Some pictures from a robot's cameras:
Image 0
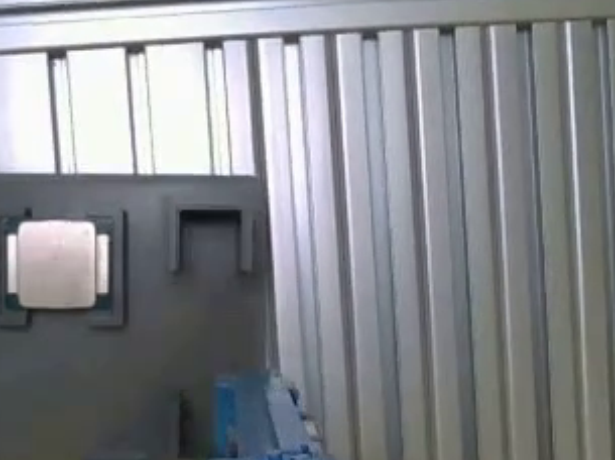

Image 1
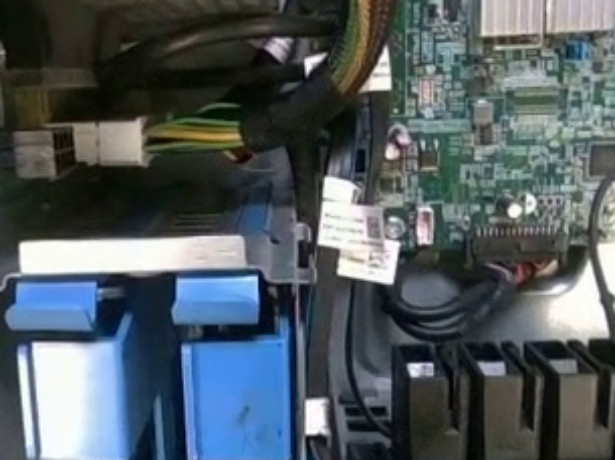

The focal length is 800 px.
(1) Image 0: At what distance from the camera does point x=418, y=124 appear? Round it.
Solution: The depth of point x=418, y=124 is 42 centimeters.
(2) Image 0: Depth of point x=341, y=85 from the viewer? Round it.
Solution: Measured from the camera, point x=341, y=85 is 41 centimeters away.
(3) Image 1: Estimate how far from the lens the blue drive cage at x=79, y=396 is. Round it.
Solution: Seen from the camera, the blue drive cage at x=79, y=396 lies at a depth of 16 centimeters.
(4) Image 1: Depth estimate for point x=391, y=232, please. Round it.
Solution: Relative to the camera, point x=391, y=232 sits at a depth of 29 centimeters.
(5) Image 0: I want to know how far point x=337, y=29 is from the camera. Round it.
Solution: As far as I can tell, point x=337, y=29 is 42 centimeters from the camera.
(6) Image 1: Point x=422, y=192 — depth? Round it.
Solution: Looking through the camera, point x=422, y=192 is about 29 centimeters away.
